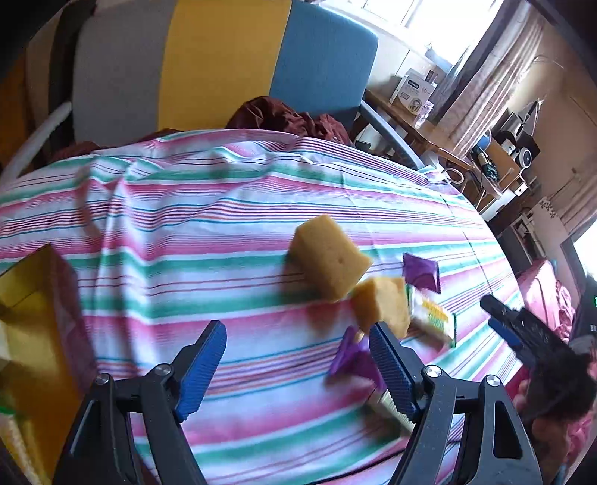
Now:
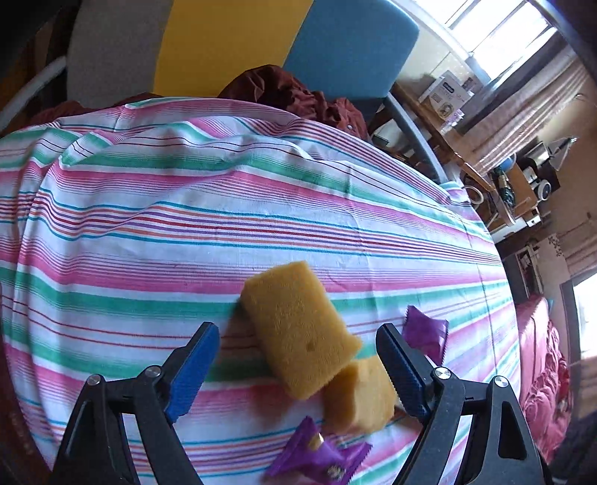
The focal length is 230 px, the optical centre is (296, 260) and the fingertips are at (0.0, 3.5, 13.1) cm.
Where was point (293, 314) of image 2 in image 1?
[327, 244]
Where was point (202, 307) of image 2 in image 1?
[264, 258]
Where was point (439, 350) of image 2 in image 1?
[434, 282]
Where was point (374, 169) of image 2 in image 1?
[359, 166]
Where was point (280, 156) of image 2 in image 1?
[294, 164]
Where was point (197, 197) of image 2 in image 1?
[247, 194]
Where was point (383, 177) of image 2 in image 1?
[367, 170]
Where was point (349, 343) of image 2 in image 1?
[366, 260]
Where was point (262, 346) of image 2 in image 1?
[309, 275]
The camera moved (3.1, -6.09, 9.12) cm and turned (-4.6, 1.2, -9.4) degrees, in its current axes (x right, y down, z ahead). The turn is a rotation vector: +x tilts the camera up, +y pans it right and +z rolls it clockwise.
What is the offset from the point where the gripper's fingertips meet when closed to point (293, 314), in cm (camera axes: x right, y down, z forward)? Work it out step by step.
In image 1: (327, 244)
Lens distortion: small
Corrected for the turn = (327, 244) rotated by (4.6, -1.2, 9.4) degrees = (326, 230)
Parallax in y = 230 - 314 = -84 px
Pixels from centre = 230 - 260 = -30 px
Depth = (focal length * move down - pixels from centre * move ahead) / parallax = (230 * (-6.09) - (-30) * 9.12) / (-84) = (-1400.7 - (-273.6)) / (-84) = -1127.1 / (-84) = 13.4 cm
Right of the camera = (x - centre x) * depth / focal length = (293 - 296) * 13.4 / 230 = -0.2 cm
Down from the camera = (y - centre y) * depth / focal length = (314 - 260) * 13.4 / 230 = 3.1 cm
From the fingertips = (right, down, depth) - fingertips = (-0.2, 3.1, 13.4) - (0.0, 3.5, 13.1) = (-0.2, -0.4, 0.3) cm
Is that point where the fingertips would close? maybe
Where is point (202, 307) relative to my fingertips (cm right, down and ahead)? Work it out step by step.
In image 1: (264, 258)
Lens distortion: small
Corrected for the turn = (264, 258) rotated by (4.6, -1.2, 9.4) degrees = (261, 234)
Parallax in y = 234 - 307 = -73 px
Pixels from centre = 234 - 260 = -26 px
Depth = (focal length * move down - pixels from centre * move ahead) / parallax = (230 * (-6.09) - (-26) * 9.12) / (-73) = (-1400.7 - (-237.12)) / (-73) = -1163.58 / (-73) = 15.9 cm
Right of the camera ~ -7.1 cm
Down from the camera ~ 3.5 cm
From the fingertips = (right, down, depth) - fingertips = (-7.1, 3.5, 15.9) - (0.0, 3.5, 13.1) = (-7.1, 0.0, 2.8) cm
Is that point where the fingertips would close? no
